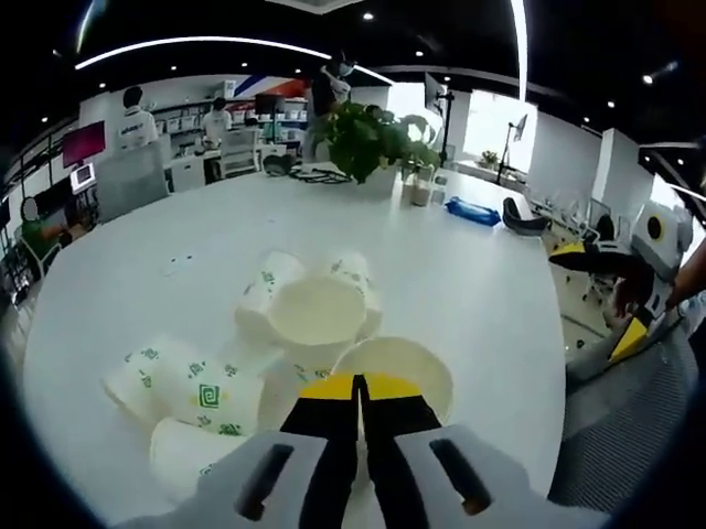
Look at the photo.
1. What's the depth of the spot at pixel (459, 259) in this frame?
41.6 centimetres or so.
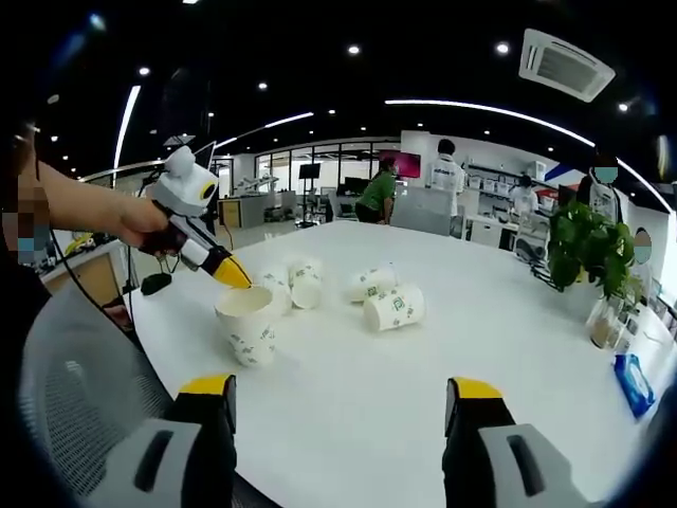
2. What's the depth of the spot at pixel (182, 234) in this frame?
20.5 centimetres or so.
